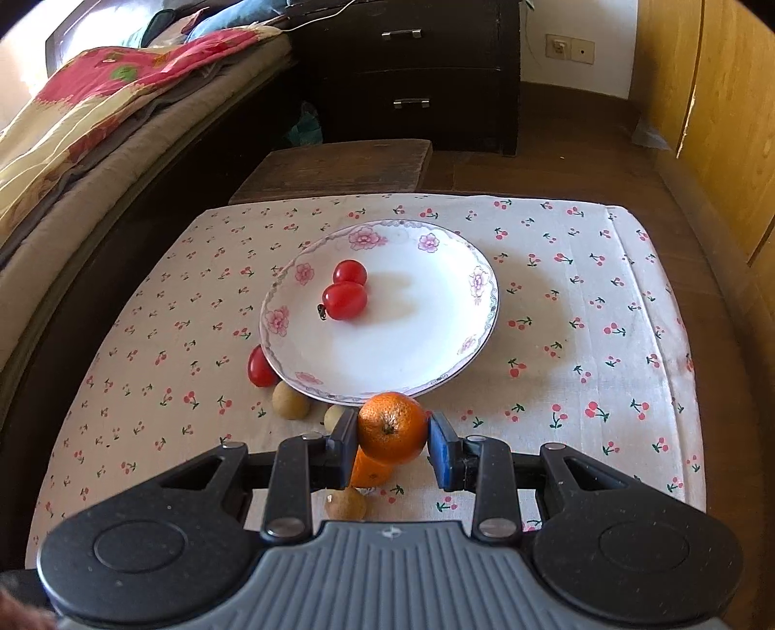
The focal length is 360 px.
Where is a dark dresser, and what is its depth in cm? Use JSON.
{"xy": [412, 73], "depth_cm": 71.7}
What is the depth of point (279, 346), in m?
0.27
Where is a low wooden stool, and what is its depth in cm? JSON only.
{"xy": [338, 165], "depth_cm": 46.7}
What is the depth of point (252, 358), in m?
0.27
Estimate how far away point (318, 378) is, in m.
0.25
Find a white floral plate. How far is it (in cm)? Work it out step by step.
Pixel: (436, 339)
Edge pixels: (259, 331), (498, 291)
Span in pixels = √((498 − 259)² + (331 − 291)²) = 242 px
Real span ≈ 18.3 cm
Distance = focal length × real span ÷ span in pixels = 360 × 18.3 ÷ 242 = 27.2 cm
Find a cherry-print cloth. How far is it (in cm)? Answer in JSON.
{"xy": [606, 315], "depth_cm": 26.2}
